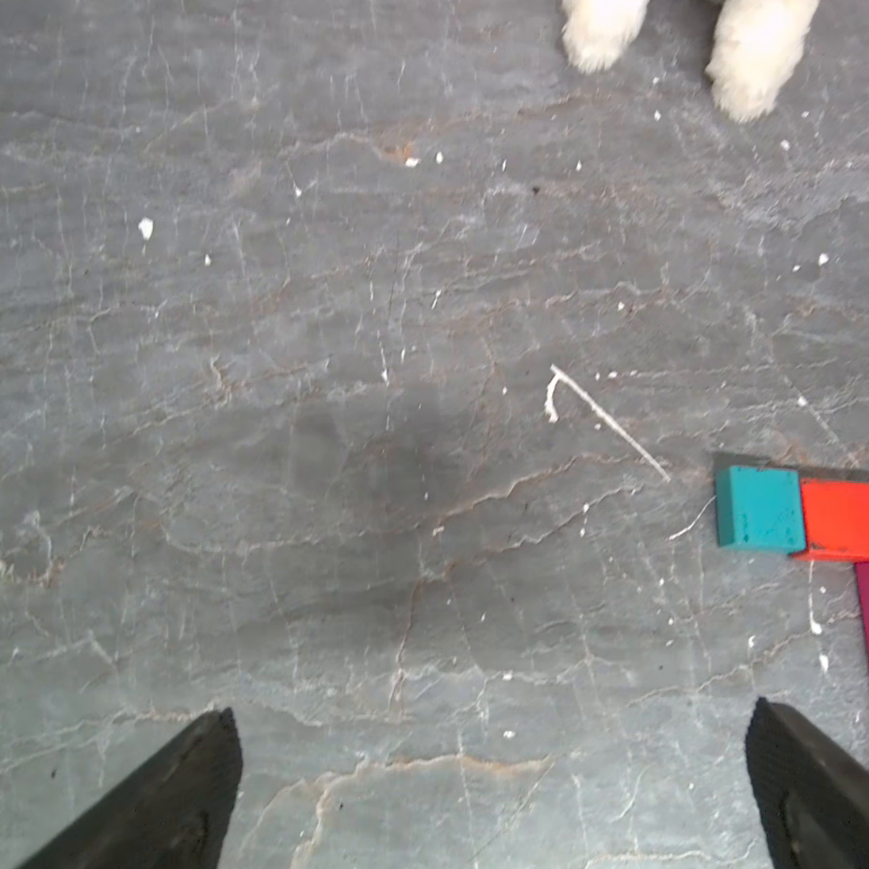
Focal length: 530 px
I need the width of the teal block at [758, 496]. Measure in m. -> 0.033 m.
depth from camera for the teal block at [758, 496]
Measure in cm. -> 21.7 cm.
